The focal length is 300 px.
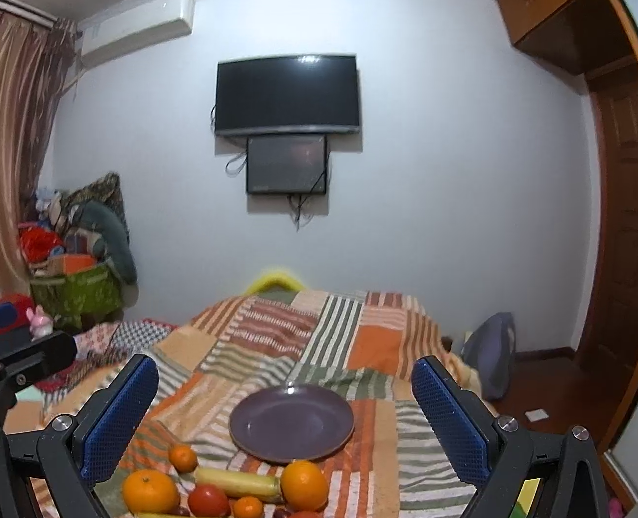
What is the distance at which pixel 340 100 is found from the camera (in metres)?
1.349

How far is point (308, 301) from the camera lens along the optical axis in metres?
0.838

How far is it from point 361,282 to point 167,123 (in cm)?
139.7

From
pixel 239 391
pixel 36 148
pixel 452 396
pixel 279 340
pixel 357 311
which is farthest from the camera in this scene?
pixel 36 148

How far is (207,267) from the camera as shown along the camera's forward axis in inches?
61.98

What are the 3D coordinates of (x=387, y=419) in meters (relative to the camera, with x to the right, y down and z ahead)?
(0.117, 0.256, 0.432)

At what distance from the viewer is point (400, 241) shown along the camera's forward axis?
152.0 centimetres

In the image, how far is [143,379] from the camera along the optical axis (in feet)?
0.291

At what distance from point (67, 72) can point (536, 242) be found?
3402mm

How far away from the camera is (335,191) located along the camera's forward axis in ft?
4.893

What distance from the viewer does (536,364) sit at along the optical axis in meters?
1.585

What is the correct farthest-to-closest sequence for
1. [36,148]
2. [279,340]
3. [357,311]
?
[36,148]
[357,311]
[279,340]

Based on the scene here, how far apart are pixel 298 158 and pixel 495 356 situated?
138.7cm

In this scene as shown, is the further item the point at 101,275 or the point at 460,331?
the point at 460,331

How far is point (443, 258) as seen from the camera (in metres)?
1.527

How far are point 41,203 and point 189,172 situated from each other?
3.587 feet

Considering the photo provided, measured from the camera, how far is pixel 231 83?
133.5cm

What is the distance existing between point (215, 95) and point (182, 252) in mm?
888

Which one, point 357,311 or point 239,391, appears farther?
point 357,311

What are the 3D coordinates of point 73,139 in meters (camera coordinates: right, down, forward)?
(-1.638, -0.868, 1.446)

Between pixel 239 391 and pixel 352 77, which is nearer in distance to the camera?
pixel 239 391

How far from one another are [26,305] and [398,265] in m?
1.691

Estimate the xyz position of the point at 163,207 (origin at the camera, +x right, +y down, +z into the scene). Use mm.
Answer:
(-859, -301, 1523)
